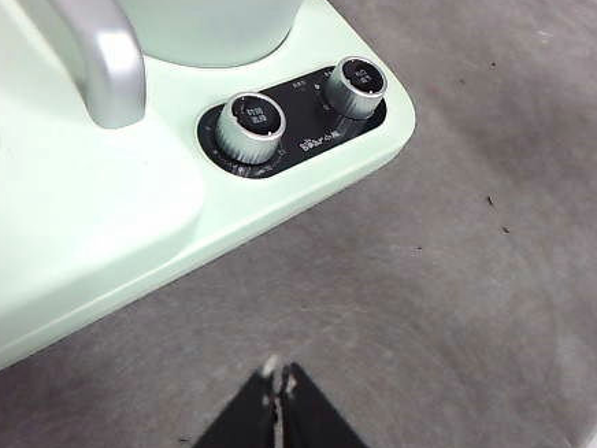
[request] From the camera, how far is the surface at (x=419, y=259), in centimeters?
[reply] It's roughly 41.0 centimeters from the lens.
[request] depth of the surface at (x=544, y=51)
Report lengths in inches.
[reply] Estimated at 24.1 inches.
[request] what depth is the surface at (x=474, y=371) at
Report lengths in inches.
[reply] Close to 14.9 inches.
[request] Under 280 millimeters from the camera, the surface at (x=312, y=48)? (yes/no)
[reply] no
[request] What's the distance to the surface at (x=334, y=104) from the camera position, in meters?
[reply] 0.367 meters.
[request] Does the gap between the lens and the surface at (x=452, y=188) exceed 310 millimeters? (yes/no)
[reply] yes
